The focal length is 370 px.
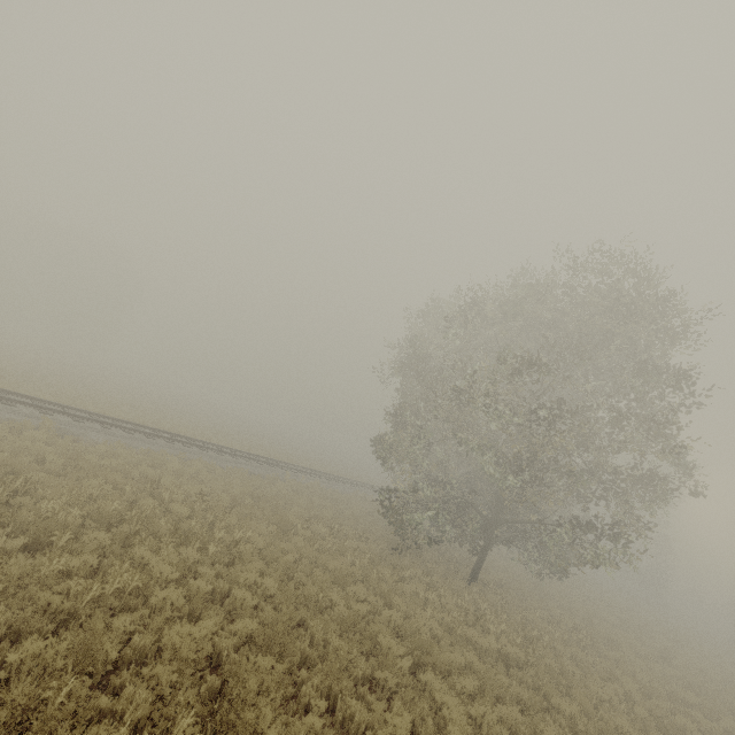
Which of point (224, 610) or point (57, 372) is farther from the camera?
point (57, 372)

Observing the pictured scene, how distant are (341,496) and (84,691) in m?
22.1

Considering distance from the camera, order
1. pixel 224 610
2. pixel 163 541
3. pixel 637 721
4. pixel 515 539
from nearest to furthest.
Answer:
1. pixel 224 610
2. pixel 163 541
3. pixel 637 721
4. pixel 515 539

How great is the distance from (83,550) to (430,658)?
8.32 m

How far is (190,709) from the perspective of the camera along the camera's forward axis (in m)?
4.91

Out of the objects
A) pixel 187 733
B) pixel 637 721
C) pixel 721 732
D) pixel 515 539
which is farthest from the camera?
pixel 515 539

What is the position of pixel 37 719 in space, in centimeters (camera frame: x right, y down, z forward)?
(-418, 446, 465)

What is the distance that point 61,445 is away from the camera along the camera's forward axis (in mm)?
13797

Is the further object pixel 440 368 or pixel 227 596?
pixel 440 368

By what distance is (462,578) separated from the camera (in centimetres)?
1847

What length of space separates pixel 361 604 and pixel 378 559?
5.61 m

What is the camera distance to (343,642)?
855 cm

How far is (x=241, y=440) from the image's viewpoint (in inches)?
1312

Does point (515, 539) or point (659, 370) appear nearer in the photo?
point (659, 370)

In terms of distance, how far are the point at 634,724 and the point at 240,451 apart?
896 inches

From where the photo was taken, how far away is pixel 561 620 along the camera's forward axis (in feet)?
54.6

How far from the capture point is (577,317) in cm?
1750

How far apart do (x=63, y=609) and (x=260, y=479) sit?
14522 millimetres

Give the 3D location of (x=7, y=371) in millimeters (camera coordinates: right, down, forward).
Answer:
(-21017, 235, 21453)
